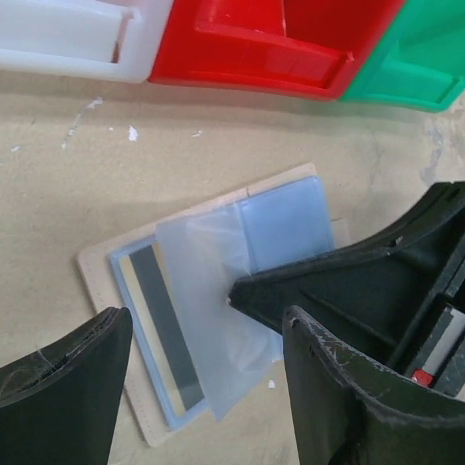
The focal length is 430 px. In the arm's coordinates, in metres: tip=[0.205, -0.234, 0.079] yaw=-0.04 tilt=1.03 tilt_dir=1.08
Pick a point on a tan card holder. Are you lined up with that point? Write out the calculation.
Tan card holder: pixel (116, 262)
Going straight down, the gripper lands at: (124, 302)
Error right in the picture: about -0.005 m
Error up in the picture: about 0.018 m
Picture right, in the arm's axes = (cos(yaw), sin(yaw)) = (cos(-0.04), sin(-0.04)) = (0.999, -0.040)
Picture up, in the arm's axes = (-sin(yaw), cos(yaw)) = (0.040, 0.999)
Move = error right * picture right + error up * picture up = -0.005 * (0.999, -0.040) + 0.018 * (0.040, 0.999) = (-0.004, 0.018) m
Goal = tip + move = (0.205, -0.234) + (-0.004, 0.018) = (0.201, -0.216) m
Distance to move = sqrt((-0.004)^2 + 0.018^2) = 0.018 m
Lined up (within 0.02 m)? 0.018 < 0.02, so yes
